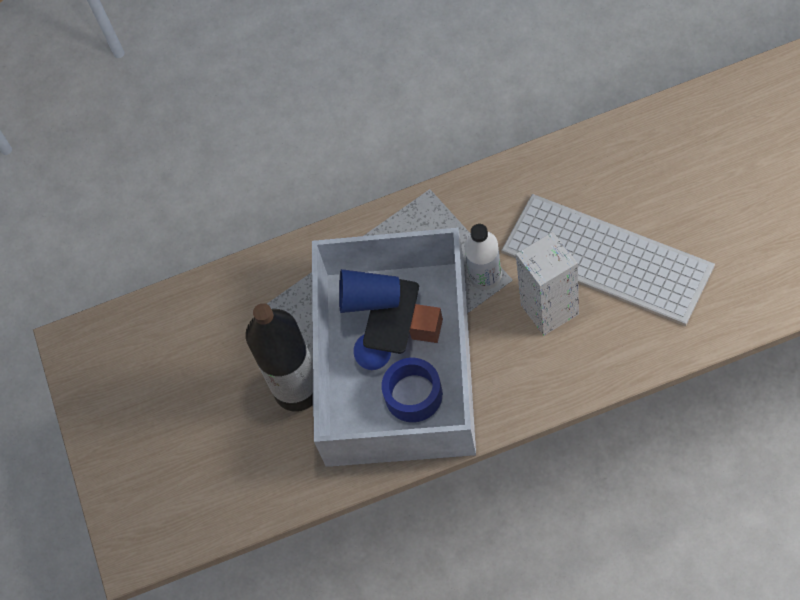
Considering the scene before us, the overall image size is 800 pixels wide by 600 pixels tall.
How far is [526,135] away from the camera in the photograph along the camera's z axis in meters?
3.512

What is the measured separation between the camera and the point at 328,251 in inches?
103.00

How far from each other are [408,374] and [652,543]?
77.5 cm

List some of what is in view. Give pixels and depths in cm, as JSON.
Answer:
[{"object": "cube", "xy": [426, 323], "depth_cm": 257.6}]

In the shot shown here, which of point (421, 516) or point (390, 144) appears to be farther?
point (390, 144)

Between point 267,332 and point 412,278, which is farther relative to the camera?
point 412,278

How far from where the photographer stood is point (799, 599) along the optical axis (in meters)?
2.947

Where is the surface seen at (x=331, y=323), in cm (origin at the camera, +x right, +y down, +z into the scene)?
(-12.4, 4.2, 265.2)

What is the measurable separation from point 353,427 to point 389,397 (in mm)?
90

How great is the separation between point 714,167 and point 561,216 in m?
0.301

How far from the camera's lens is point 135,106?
368.8 cm

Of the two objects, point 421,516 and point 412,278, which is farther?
point 421,516

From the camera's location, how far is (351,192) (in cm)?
349.9

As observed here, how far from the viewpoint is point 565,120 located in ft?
11.541

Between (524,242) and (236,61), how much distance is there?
1325 millimetres

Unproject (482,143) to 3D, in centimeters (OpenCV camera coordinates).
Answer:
(19.8, -37.5, 351.7)

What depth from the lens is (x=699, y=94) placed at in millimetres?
2781

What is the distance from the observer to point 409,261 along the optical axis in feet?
8.729
